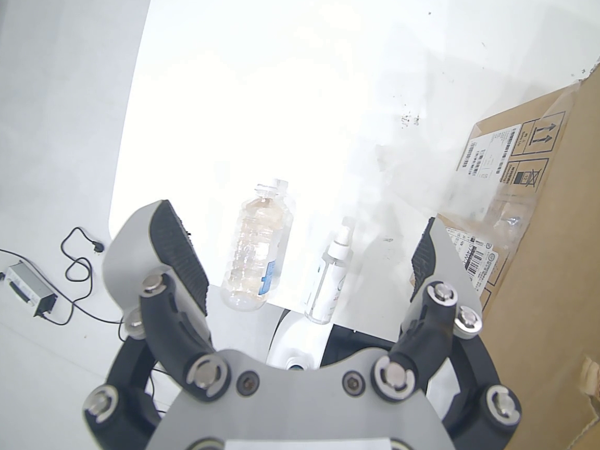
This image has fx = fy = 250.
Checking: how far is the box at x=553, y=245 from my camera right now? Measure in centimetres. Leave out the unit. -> 13.2
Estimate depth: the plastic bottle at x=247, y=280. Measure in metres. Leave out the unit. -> 0.326
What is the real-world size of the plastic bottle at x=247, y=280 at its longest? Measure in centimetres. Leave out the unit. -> 17.2
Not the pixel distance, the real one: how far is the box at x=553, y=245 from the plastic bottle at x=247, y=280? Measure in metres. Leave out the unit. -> 0.299
